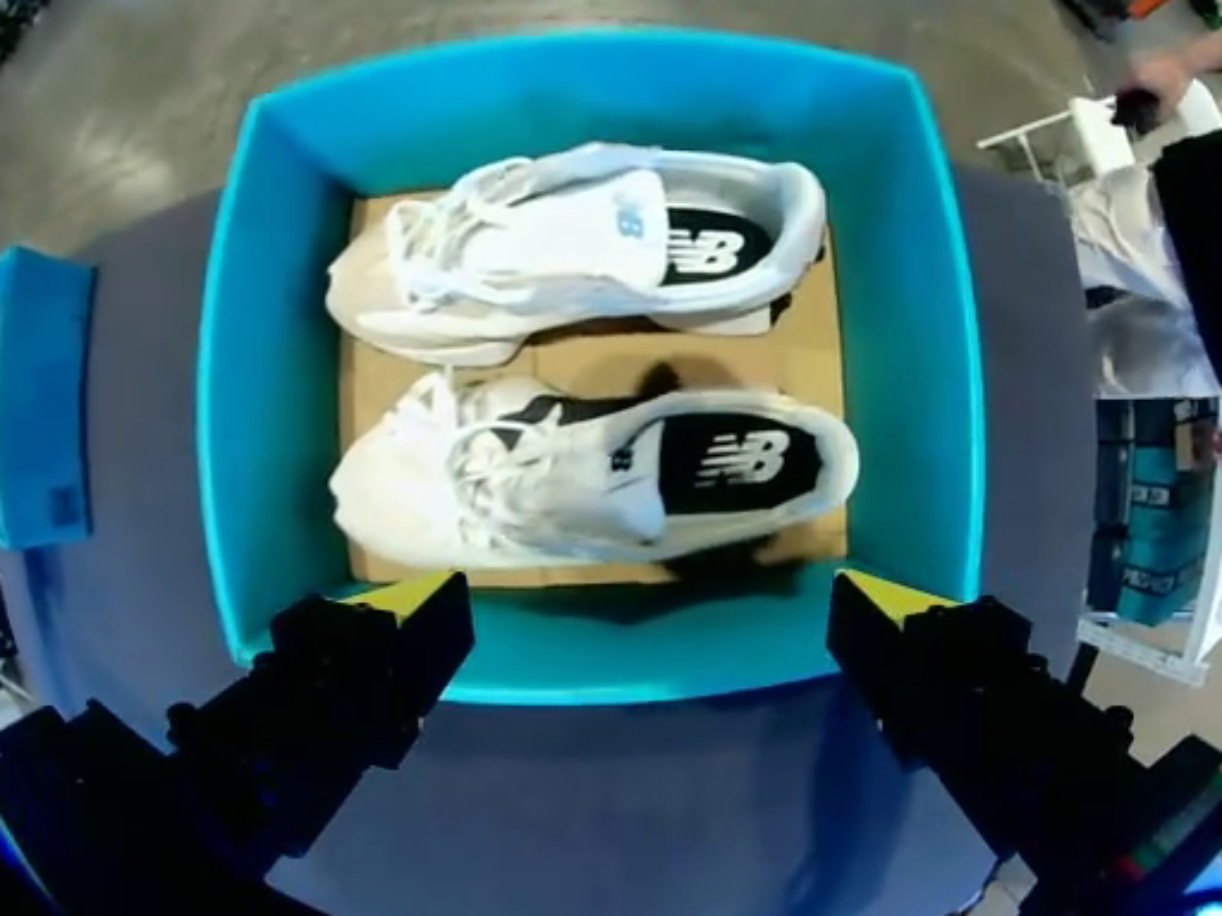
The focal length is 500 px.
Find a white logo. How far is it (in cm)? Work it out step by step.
Pixel: (749, 458)
Edge pixels: (704, 460), (783, 455)
Apparent size = √((783 - 704)² + (460 - 455)²) = 79 px
Physical size ≈ 4.5 cm
Distance = focal length × physical size / apparent size = 500 × 4.5 / 79 = 28.5 cm
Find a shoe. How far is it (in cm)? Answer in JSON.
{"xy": [692, 242], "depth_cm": 28.5}
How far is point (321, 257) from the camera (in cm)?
27.3
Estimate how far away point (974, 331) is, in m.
0.201
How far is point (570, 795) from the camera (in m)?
0.302
